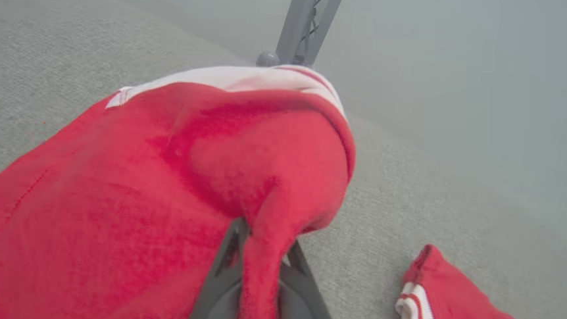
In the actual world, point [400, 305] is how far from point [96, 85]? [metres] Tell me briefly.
Straight-line distance, point [400, 305] to point [96, 85]: 0.238 m.

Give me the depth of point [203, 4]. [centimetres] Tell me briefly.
The camera is separated from point [203, 4] by 57.5 cm.

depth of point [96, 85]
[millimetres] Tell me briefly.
In this image, the depth of point [96, 85] is roughly 221 mm.

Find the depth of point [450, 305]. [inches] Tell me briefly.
In this image, the depth of point [450, 305] is roughly 6.6 in.

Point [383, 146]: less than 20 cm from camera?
Nope

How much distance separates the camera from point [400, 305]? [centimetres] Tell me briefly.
The distance between the lens and point [400, 305] is 17.3 cm.

